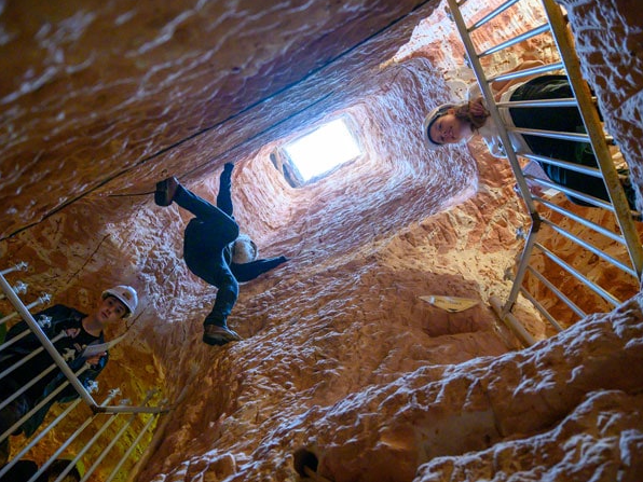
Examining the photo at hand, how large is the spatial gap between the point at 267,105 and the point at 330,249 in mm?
1869

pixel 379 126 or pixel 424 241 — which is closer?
pixel 424 241

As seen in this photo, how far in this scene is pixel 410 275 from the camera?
292 cm

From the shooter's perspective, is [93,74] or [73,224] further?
[73,224]

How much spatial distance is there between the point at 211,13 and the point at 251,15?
0.17 meters

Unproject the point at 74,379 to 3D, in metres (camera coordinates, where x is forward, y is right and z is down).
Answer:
(2.33, -1.40, 0.78)

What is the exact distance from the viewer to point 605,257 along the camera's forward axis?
5.25ft

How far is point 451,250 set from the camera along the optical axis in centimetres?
322

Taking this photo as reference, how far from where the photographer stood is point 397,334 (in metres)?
2.37

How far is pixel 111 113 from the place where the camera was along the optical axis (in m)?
1.69

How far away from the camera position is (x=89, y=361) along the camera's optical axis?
109 inches

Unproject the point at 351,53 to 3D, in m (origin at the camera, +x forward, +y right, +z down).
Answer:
(2.44, 0.18, -1.11)

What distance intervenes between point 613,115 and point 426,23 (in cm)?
304

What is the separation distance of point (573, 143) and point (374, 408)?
1548 mm

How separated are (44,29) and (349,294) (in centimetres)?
221

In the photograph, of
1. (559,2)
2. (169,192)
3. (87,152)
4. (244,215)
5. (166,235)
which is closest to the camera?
(559,2)

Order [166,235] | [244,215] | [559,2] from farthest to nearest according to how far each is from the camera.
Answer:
[244,215] > [166,235] > [559,2]

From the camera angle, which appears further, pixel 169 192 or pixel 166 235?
pixel 166 235

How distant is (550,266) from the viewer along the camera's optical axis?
3.23 metres

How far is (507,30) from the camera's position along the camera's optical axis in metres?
3.84

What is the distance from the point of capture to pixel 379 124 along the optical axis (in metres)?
6.19

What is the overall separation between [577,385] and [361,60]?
7.70ft

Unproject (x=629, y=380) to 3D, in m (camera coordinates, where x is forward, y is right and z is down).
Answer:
(1.11, 0.83, 0.38)
